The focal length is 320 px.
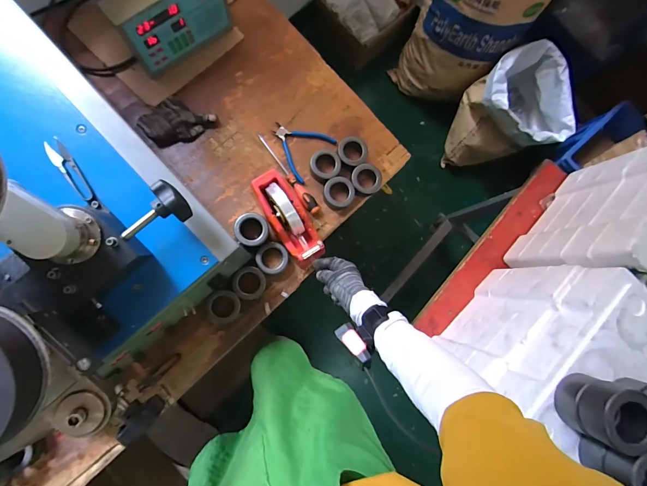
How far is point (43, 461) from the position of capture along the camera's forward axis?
1.981 feet

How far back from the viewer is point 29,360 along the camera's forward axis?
291 mm

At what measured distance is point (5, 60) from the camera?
1.518ft

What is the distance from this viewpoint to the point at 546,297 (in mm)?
514

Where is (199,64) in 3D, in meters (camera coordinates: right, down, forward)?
(-0.286, -0.411, 0.736)

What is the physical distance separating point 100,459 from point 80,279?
437 mm

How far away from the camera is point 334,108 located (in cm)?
76.6

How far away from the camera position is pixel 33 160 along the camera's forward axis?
18.00 inches

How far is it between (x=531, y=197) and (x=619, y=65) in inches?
50.13

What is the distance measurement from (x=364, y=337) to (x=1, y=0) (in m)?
0.731

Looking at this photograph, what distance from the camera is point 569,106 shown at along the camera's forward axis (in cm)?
111.6

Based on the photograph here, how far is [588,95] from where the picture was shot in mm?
1528

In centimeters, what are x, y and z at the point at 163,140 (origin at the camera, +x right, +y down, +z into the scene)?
(-34.7, -22.3, 69.4)

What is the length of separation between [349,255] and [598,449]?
1.034 meters

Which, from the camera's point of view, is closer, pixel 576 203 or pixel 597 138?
pixel 576 203

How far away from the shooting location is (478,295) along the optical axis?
0.686m

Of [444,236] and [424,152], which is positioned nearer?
[444,236]

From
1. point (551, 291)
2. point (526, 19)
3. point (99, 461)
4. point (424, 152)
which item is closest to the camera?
point (551, 291)

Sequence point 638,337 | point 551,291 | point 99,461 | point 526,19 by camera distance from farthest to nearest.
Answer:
point 526,19, point 99,461, point 551,291, point 638,337

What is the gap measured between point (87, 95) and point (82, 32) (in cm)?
36.1

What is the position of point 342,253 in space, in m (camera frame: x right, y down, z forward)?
(0.083, 0.043, 1.368)

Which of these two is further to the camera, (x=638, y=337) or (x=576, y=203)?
(x=576, y=203)

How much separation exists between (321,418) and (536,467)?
0.283 metres
